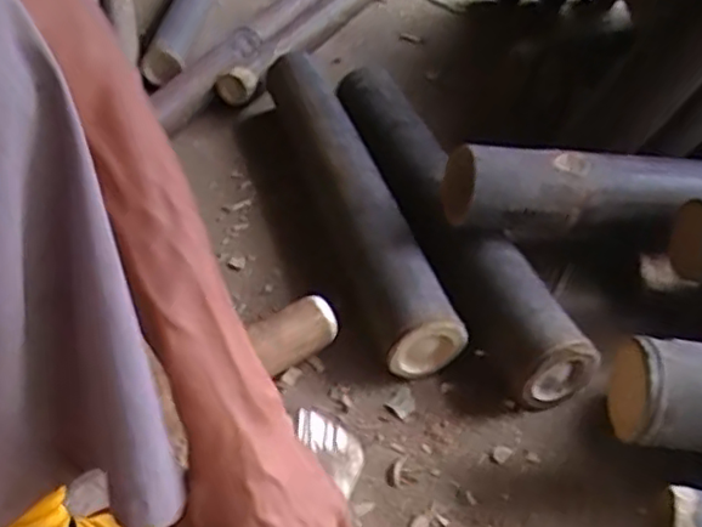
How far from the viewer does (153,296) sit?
0.358 meters

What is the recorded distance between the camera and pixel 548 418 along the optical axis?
65.6cm

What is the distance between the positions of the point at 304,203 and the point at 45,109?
57.0cm

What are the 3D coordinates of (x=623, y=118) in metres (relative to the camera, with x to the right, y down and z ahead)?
(0.322, -0.171, 0.874)

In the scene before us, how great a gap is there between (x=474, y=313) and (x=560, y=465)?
14.9 centimetres

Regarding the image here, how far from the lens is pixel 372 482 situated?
0.610 meters

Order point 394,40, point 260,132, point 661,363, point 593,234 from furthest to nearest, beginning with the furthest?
point 394,40, point 260,132, point 593,234, point 661,363

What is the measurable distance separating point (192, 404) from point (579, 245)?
0.483 meters

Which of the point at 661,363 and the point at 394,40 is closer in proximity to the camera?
the point at 661,363

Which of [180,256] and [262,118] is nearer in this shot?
[180,256]

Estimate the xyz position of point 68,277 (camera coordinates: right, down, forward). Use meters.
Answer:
(-0.117, 0.006, 0.307)

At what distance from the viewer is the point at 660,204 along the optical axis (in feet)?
2.205

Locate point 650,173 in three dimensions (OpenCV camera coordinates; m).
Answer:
(0.281, -0.085, 0.694)

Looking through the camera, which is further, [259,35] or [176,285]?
[259,35]

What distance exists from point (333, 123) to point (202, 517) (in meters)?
0.616

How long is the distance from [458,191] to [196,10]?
0.673 m

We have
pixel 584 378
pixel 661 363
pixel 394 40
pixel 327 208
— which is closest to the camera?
pixel 661 363

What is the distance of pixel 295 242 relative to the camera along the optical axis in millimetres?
815

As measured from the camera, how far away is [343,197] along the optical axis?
0.784m

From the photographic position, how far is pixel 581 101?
0.916 meters

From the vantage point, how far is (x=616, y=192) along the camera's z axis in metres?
0.678

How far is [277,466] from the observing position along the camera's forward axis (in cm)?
36.9

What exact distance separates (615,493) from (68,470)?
1.396 ft
